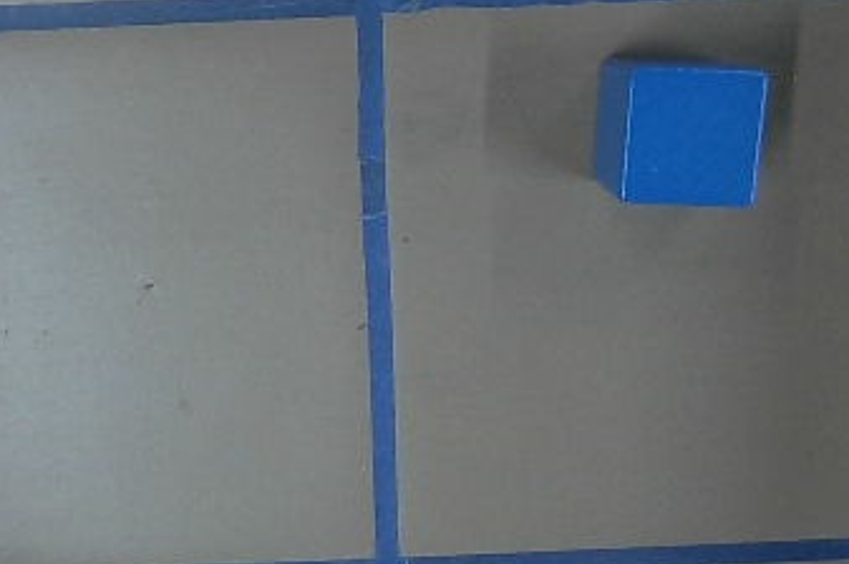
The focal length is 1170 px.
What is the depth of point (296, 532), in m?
0.499
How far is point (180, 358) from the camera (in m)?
0.482
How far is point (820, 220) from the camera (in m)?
0.472
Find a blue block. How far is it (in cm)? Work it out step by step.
Position in the image: (676, 124)
Endpoints: (599, 128), (762, 141)
Size in the image = √((762 - 599)² + (141 - 128)²) = 164 px
Physical size ≈ 5.9 cm
Distance from the camera = focal length · physical size / size in the image = 1170 · 5.9 / 164 = 42.1 cm
